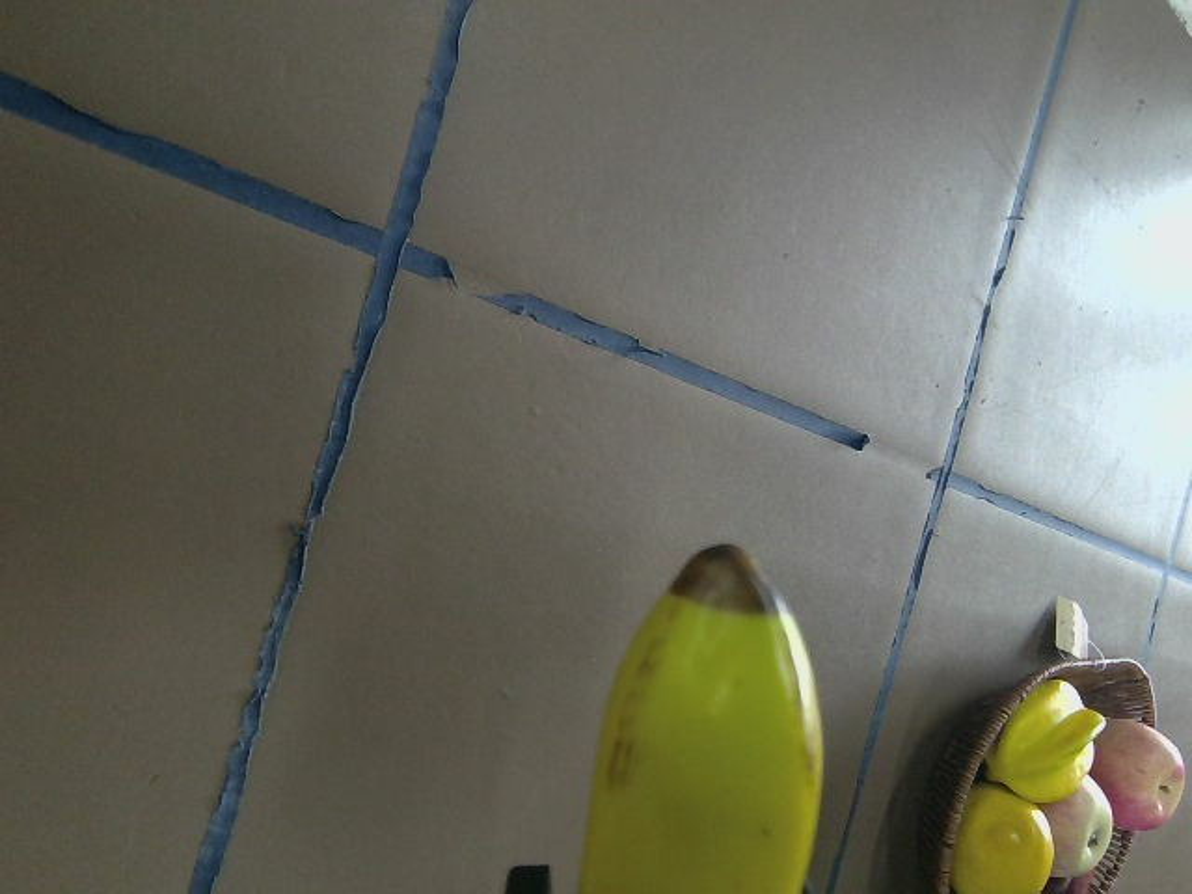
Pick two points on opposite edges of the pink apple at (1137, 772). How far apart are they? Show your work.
Real size ~ 8.1 cm
Edge pixels: (1137, 721), (1137, 829)
Size in the image = 829 - 721 = 108 px
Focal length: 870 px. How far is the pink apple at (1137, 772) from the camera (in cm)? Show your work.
Distance from the camera = focal length * real size / size in the image = 870 * 8.1 / 108 = 65.2 cm
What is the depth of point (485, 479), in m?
0.36
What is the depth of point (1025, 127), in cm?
56.1
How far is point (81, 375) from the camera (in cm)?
27.2
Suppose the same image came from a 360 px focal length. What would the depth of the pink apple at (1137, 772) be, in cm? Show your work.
Distance from the camera = focal length * real size / size in the image = 360 * 8.1 / 108 = 27.0 cm
